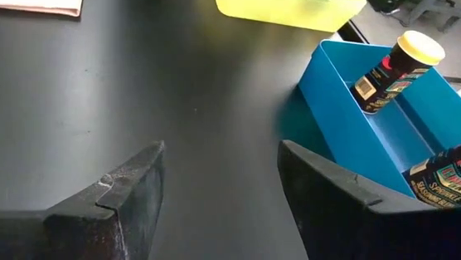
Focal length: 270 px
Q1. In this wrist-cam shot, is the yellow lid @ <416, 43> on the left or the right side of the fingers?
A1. right

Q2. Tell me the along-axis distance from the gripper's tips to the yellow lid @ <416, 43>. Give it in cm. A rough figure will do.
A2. approx. 22 cm

